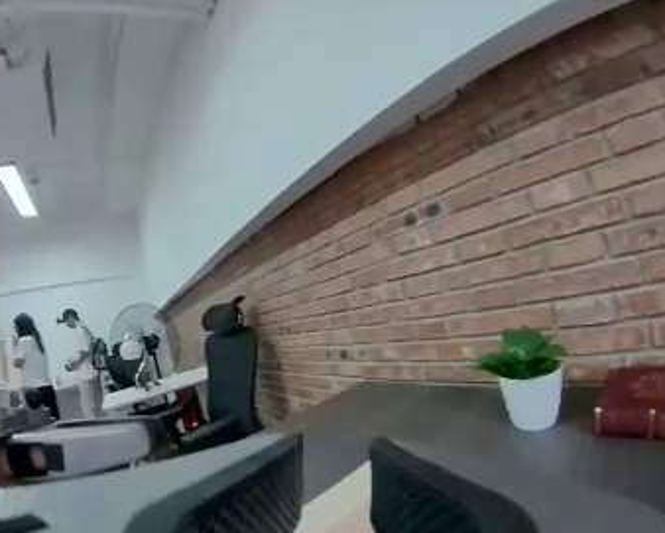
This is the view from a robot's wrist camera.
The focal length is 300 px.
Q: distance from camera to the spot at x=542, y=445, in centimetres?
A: roughly 34.1cm
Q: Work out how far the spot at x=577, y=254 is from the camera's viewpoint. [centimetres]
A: roughly 47.5cm
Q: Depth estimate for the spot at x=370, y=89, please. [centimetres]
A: roughly 65.4cm
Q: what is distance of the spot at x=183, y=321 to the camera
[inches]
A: roughly 115.1in
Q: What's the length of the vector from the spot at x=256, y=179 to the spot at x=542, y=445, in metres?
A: roughly 1.128m
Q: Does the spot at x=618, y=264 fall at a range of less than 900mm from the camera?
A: yes
